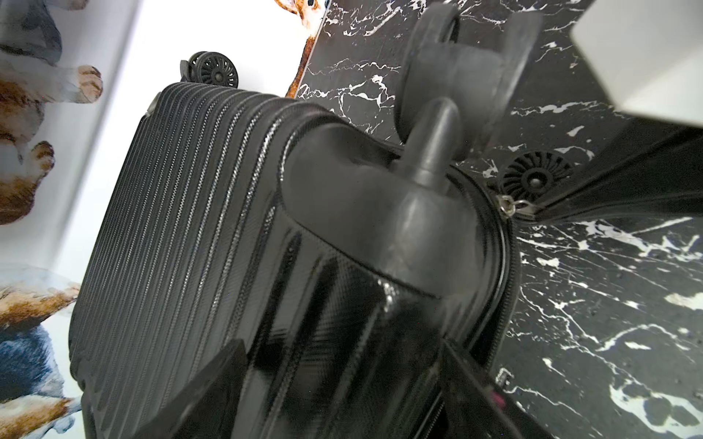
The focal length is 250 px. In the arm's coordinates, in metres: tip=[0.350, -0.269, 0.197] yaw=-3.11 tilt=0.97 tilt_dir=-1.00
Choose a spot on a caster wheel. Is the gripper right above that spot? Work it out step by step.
Caster wheel: pixel (213, 67)
Going straight down, the gripper lands at: (344, 353)
Gap right in the image ≈ -0.268 m
Gap up in the image ≈ 0.337 m
Image right, in the arm's axes = (cos(yaw), sin(yaw)) = (cos(-3.11), sin(-3.11)) = (-1.000, -0.032)
Image up, in the arm's axes = (-sin(yaw), cos(yaw)) = (0.032, -1.000)
Move = gap right * image right + gap up * image up = -0.268 * (-1.000, -0.032) + 0.337 * (0.032, -1.000) = (0.279, -0.328) m
New position = tip + move = (0.350, -0.269) + (0.279, -0.328) = (0.629, -0.597) m
Length of the move = sqrt(0.279^2 + (-0.328)^2) = 0.431 m
Lined up (within 0.02 m)? 0.431 >= 0.02, so no
